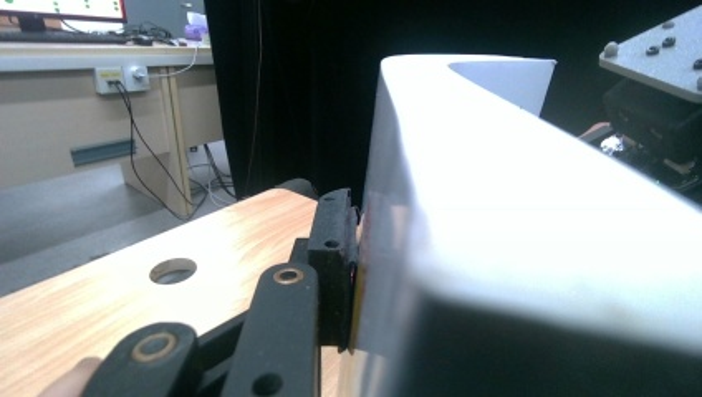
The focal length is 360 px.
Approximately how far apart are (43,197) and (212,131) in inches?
35.86

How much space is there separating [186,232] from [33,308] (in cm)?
17.4

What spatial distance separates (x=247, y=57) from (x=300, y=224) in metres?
1.045

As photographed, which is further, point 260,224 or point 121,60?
point 121,60

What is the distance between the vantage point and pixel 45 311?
13.59 inches

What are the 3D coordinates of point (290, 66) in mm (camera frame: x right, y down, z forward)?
(-250, -533, 1450)

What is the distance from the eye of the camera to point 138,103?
136.1 cm

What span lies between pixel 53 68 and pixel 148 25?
0.672m

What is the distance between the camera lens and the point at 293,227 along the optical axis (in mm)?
520

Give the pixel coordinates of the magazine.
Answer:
(512, 205)

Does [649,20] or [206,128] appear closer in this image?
[649,20]

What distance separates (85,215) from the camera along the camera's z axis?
5.345 ft

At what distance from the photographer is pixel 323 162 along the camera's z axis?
165.0 cm

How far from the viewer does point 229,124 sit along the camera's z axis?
4.679 ft

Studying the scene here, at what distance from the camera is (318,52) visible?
1.445 m

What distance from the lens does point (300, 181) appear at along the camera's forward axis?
1.740 m

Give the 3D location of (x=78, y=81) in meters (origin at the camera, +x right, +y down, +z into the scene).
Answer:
(-0.915, -0.390, 1.190)

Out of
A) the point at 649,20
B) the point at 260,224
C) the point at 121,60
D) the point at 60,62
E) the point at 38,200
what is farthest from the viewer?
the point at 38,200
